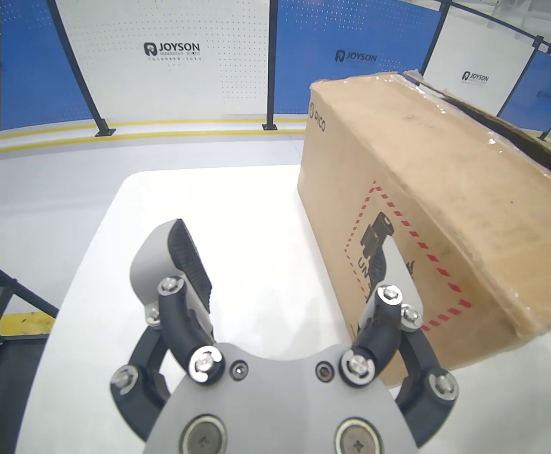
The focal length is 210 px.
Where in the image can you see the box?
[430, 207]

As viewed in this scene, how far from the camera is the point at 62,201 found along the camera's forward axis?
114.8cm

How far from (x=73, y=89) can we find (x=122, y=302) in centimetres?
218.0

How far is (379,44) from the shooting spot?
1681 mm

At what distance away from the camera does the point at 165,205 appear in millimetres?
327

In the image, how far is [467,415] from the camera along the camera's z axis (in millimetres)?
165

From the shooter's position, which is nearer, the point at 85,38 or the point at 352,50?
the point at 85,38

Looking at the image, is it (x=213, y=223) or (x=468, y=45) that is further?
(x=468, y=45)

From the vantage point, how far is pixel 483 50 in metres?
1.780

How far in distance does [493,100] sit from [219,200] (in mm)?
3562

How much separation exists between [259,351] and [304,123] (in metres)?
2.291

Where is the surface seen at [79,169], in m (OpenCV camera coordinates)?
(-1.411, -0.409, 1.361)

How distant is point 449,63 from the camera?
185.8 centimetres

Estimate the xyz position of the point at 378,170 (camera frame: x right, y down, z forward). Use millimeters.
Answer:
(68, -40, 142)

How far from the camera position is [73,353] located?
182 millimetres

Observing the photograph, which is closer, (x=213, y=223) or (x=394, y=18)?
(x=213, y=223)

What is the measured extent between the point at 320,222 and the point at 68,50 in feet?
7.267

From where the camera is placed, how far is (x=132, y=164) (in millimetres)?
1448
